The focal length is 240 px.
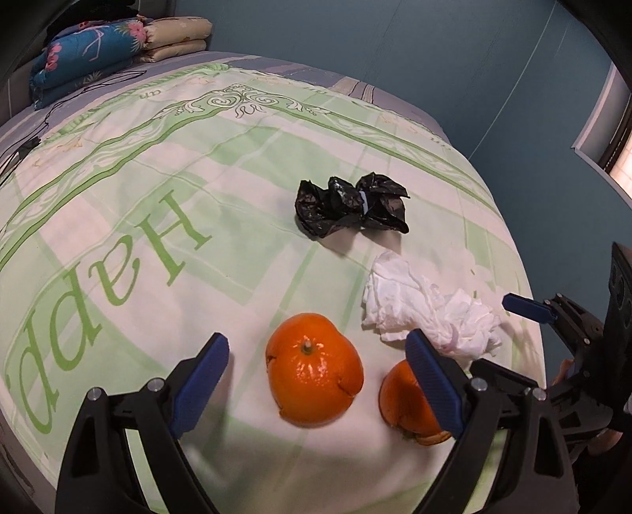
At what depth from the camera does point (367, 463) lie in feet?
0.35

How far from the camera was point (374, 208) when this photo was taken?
0.720 feet

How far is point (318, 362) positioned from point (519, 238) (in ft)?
3.36

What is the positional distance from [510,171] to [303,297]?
4.208 ft

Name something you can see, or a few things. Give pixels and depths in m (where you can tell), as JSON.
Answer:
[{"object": "window", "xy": [608, 119]}, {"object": "green-and-white bed cover", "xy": [158, 166], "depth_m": 0.210}, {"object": "smaller peel shell", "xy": [407, 399], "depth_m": 0.114}, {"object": "larger peel shell", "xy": [314, 368], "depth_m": 0.107}, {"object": "tissue", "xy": [431, 308], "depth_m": 0.153}, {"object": "black bag", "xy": [352, 204], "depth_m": 0.210}]

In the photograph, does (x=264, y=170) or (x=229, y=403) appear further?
(x=264, y=170)

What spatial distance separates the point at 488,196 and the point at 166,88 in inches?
29.57

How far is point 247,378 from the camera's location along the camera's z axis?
12.3cm

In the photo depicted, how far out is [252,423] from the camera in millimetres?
109

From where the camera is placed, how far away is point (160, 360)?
0.11 metres

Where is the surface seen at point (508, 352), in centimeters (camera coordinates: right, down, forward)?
(19.2, 8.4, 17.5)

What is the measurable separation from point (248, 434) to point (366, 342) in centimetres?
9.6

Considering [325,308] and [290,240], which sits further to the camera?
[290,240]

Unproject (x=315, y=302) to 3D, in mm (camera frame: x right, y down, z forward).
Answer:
(-1, 23, 166)

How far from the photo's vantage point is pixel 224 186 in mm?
216

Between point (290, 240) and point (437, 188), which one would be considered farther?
point (437, 188)

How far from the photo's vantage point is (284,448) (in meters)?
0.10

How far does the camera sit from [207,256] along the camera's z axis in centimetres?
16.4
